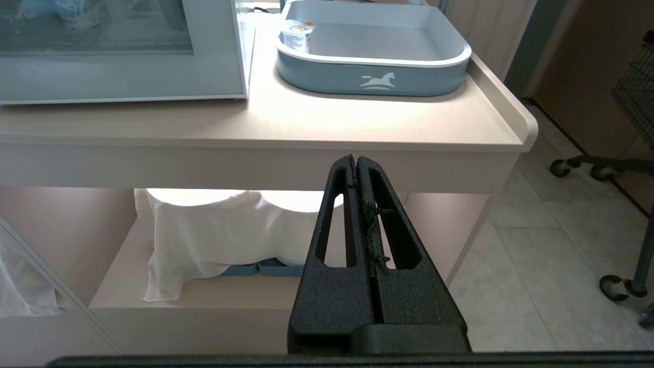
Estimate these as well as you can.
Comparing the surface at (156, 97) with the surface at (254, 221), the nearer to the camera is the surface at (156, 97).
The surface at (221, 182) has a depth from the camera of 493 millimeters.
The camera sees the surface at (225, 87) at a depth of 472 millimeters.
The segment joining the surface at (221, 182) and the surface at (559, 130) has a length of 2214 millimeters.
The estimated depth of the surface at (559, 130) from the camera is 2013 millimeters.
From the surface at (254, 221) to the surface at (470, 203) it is 432 millimeters.
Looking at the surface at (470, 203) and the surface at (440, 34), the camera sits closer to the surface at (470, 203).
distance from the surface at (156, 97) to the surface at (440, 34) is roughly 559 millimeters
